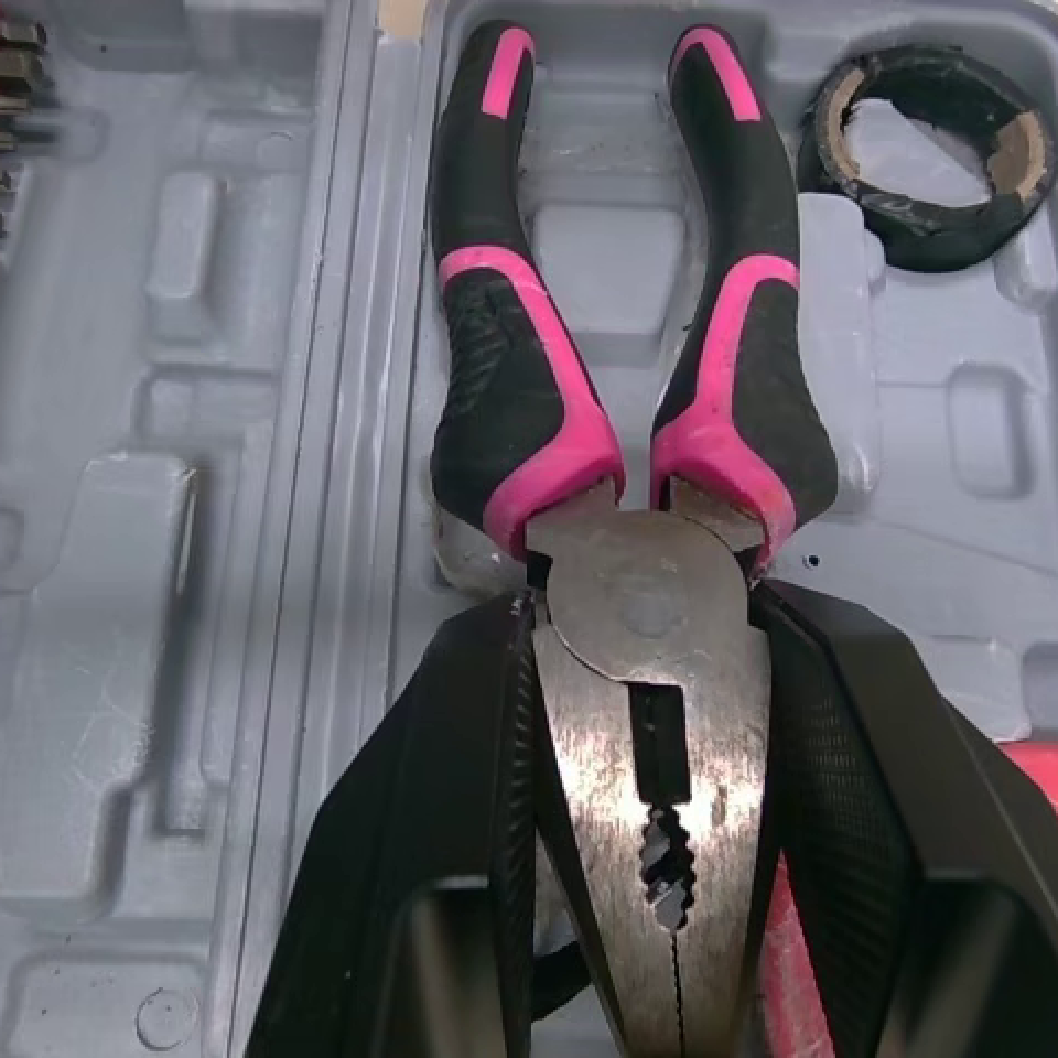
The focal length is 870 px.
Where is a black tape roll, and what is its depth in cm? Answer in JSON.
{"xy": [937, 87], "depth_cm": 16.0}
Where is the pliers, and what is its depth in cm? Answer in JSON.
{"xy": [649, 651], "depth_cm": 8.3}
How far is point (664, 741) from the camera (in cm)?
7.8
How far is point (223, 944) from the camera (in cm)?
11.3
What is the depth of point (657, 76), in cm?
16.4
